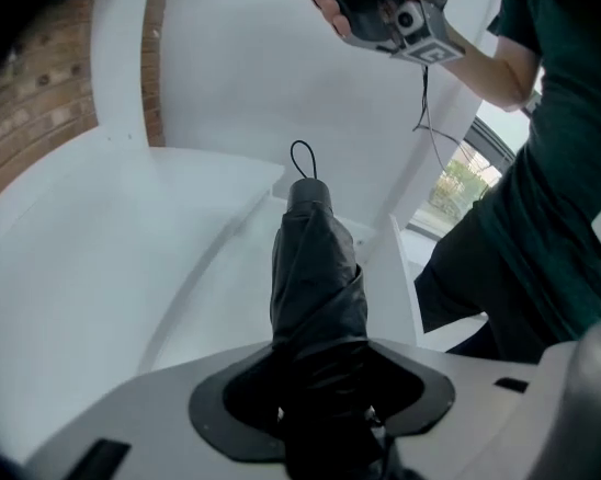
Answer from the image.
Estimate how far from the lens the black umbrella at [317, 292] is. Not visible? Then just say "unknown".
Approximately 0.093m.
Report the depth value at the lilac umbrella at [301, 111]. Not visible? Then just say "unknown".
unknown
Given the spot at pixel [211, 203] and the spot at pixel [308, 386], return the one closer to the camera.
The spot at pixel [308, 386].
